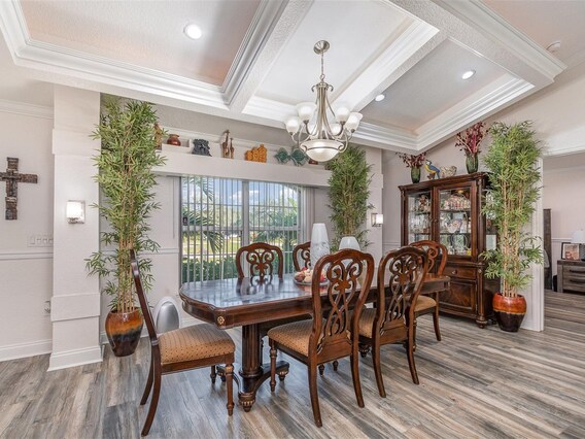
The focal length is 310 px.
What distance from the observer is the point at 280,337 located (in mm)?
2289

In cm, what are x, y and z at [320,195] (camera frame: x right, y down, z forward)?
(47, -40, 517)

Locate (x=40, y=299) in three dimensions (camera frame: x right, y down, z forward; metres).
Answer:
(-2.60, 0.82, 3.29)

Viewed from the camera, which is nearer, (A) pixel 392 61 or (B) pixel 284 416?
(B) pixel 284 416

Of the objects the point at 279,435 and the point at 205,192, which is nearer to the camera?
the point at 279,435

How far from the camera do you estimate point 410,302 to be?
2563 millimetres

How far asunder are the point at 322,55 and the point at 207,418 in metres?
3.15

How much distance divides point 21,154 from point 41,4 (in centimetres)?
159

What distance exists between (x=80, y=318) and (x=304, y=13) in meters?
3.29

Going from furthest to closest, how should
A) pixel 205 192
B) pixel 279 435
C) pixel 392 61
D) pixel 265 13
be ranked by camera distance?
1. pixel 205 192
2. pixel 392 61
3. pixel 265 13
4. pixel 279 435

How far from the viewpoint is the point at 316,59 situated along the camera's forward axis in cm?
310

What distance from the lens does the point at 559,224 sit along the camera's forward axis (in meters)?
6.50

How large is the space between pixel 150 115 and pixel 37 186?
1.41 m

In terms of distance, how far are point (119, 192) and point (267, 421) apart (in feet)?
7.73

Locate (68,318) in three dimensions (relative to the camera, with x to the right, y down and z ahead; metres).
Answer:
(-2.09, 0.93, 2.97)

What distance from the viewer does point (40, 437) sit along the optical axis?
1.92 metres

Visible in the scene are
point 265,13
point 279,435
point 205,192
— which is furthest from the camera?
point 205,192

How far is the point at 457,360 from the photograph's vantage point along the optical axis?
9.77 feet

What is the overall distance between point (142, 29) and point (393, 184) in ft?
14.7

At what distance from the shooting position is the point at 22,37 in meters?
2.34

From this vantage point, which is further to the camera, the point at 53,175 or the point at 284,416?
the point at 53,175

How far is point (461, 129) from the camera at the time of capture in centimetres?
440

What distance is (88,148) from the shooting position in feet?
10.1
